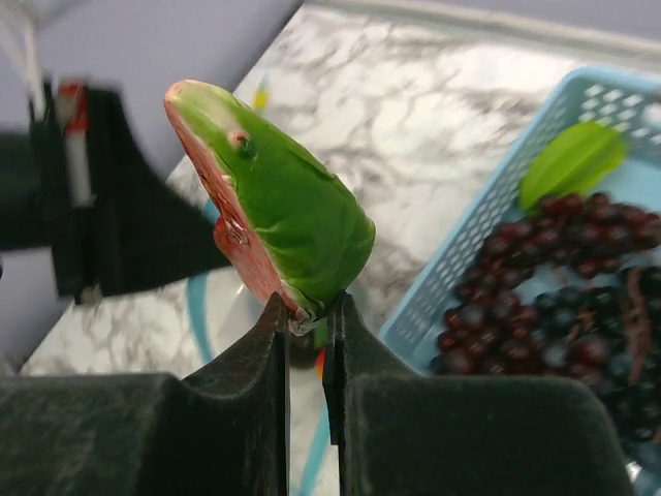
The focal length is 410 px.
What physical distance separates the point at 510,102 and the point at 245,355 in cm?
45.5

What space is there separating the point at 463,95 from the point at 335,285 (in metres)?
0.420

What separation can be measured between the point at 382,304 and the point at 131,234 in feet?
0.875

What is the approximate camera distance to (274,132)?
0.097 m

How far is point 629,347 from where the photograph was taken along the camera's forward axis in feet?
0.957

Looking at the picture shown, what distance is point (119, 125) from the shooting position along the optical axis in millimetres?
177

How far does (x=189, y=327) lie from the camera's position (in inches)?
19.36

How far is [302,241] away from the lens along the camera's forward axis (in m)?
0.111

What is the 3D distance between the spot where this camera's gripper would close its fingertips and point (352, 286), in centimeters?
28.4

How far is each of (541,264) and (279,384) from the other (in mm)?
333

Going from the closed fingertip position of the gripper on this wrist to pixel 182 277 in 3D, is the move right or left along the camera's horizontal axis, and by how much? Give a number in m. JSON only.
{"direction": "left", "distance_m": 0.077}

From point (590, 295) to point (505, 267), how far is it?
66mm

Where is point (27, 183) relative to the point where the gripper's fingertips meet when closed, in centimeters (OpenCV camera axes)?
(-11.7, -4.5, 1.4)

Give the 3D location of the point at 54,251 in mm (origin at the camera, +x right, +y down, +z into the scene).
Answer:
(-116, 1, 167)

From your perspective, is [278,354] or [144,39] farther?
[144,39]

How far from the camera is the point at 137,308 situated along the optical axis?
21.06 inches

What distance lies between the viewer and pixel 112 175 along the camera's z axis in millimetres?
180

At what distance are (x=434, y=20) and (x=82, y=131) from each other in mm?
515

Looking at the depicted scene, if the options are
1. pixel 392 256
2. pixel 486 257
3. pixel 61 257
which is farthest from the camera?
pixel 392 256

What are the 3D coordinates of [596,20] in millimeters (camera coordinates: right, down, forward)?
(285, -248, 433)

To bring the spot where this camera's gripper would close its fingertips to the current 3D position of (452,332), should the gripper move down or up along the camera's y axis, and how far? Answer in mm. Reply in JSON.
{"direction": "down", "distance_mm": 50}

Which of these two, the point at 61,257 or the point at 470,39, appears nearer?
the point at 61,257

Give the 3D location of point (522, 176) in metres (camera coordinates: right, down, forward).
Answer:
(0.170, -0.066, 0.362)

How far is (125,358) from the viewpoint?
1.679 ft

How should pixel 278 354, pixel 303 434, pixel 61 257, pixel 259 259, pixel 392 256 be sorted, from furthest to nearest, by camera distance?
pixel 392 256 > pixel 303 434 > pixel 61 257 > pixel 259 259 > pixel 278 354

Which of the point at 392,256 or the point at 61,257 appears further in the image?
the point at 392,256

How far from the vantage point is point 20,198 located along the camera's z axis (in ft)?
0.533
